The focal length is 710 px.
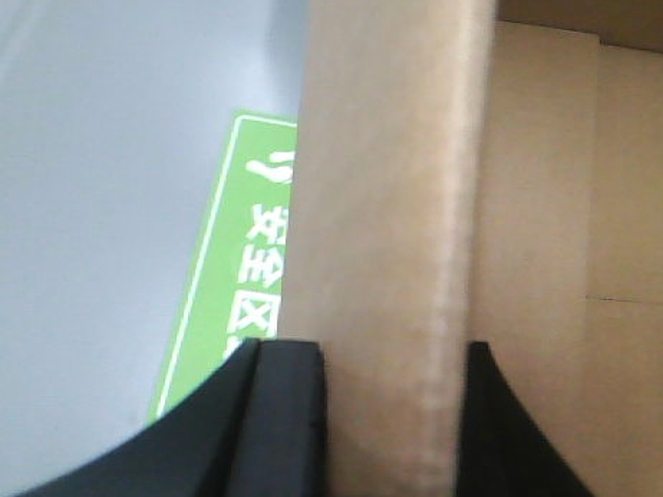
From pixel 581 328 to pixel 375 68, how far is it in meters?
0.259

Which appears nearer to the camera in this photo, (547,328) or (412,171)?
(412,171)

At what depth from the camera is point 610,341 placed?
34.3cm

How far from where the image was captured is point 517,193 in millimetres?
343

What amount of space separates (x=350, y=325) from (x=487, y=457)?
0.098ft

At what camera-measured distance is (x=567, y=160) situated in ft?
1.141

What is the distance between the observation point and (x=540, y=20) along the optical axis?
1.125 feet

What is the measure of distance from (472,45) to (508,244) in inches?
10.41

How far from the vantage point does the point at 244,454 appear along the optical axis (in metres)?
0.088

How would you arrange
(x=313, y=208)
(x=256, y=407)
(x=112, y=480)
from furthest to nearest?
(x=313, y=208)
(x=256, y=407)
(x=112, y=480)

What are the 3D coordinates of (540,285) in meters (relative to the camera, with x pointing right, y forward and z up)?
(0.100, 0.340, -0.017)

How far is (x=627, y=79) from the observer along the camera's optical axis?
1.179ft

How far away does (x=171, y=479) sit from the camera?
0.241 feet

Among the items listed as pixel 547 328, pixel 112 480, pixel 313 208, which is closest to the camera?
pixel 112 480

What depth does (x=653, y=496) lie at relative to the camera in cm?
33.5

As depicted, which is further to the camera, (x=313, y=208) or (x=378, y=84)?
(x=313, y=208)

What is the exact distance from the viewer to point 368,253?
104 mm

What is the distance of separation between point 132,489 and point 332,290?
0.193ft

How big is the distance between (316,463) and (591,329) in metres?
0.282

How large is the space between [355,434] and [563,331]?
0.881 feet

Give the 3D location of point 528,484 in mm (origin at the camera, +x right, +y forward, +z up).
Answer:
(22, 80, -26)

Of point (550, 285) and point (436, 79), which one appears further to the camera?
point (550, 285)

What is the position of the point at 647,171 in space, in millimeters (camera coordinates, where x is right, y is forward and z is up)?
(161, 358, 39)
